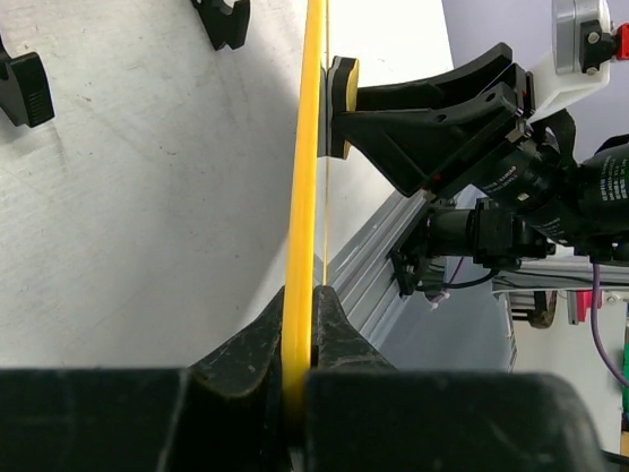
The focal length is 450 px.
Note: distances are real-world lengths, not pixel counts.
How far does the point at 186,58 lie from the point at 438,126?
17.1cm

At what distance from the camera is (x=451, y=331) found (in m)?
0.69

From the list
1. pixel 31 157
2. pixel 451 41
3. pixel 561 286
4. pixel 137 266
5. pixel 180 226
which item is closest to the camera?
pixel 31 157

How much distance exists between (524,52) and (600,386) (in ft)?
8.04

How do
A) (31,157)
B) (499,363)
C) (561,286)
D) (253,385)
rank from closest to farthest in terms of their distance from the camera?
(253,385) < (31,157) < (561,286) < (499,363)

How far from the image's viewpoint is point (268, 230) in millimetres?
357

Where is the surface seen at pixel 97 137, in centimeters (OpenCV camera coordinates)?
(-11.9, -5.4, 24.7)

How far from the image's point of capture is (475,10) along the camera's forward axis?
0.68m

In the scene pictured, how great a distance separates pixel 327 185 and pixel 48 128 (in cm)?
24.3

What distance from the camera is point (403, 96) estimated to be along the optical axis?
334 mm

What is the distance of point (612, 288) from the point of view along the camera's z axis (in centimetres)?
77.1

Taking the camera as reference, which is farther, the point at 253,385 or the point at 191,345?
the point at 191,345

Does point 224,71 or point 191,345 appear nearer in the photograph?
point 191,345

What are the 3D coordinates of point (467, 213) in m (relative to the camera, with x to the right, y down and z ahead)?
(0.192, -0.028, 0.553)

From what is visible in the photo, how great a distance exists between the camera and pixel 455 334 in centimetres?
70.9

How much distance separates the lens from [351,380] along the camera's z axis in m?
0.03

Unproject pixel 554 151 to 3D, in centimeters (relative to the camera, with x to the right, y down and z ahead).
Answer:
(16.8, -5.9, 30.5)

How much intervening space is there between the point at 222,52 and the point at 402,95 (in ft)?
0.44

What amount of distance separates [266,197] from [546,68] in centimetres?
21.5

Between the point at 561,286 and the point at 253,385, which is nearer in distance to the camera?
the point at 253,385

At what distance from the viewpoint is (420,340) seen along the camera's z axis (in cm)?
59.5

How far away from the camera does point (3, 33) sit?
0.21 metres

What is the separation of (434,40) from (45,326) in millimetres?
606
